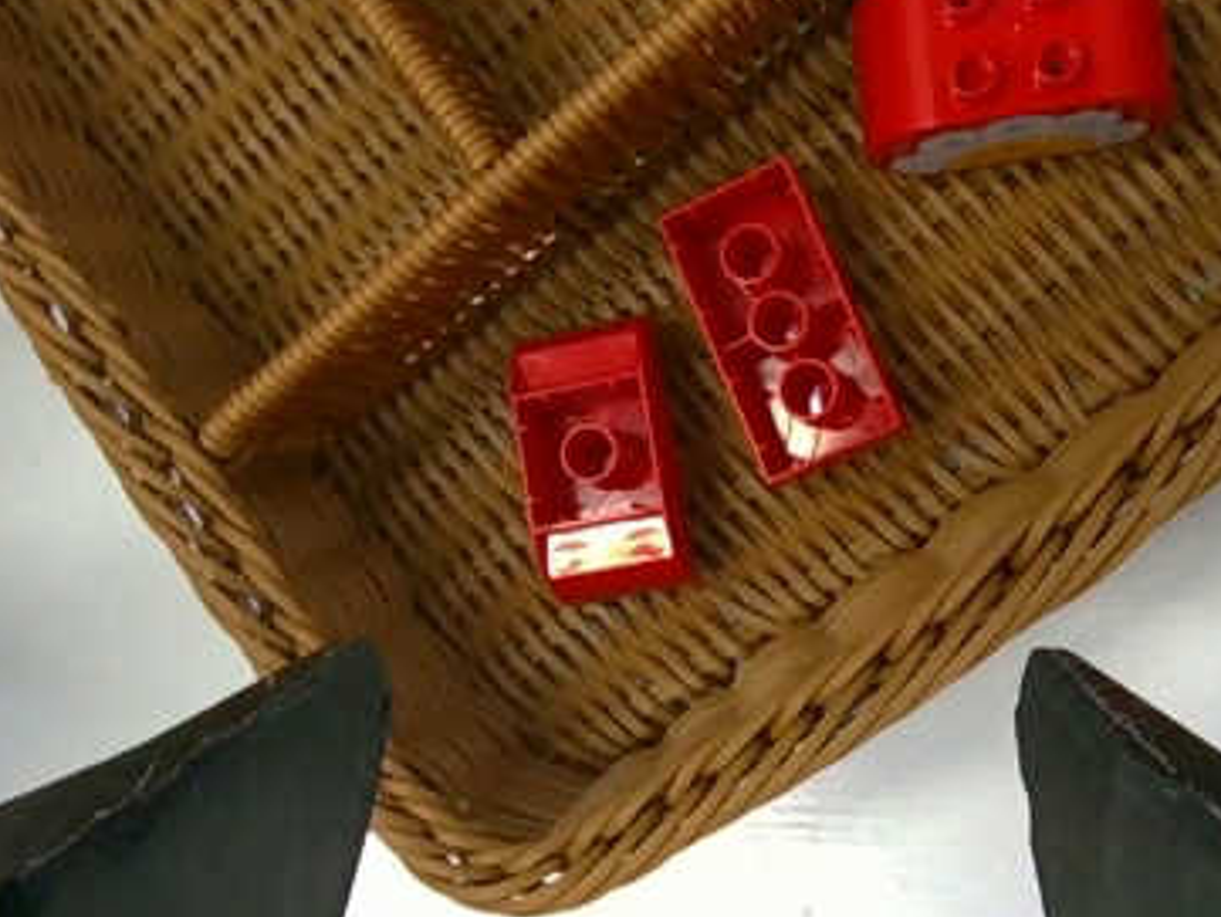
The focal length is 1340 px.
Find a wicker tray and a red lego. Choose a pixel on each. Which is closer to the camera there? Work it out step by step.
Wicker tray: pixel (306, 45), depth: about 33.0 cm
Red lego: pixel (1012, 55), depth: about 25.6 cm
Comparison: 25.6 < 33.0
Closer: red lego
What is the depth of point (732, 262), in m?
0.287
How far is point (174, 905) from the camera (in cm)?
9.6
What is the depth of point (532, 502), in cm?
29.3
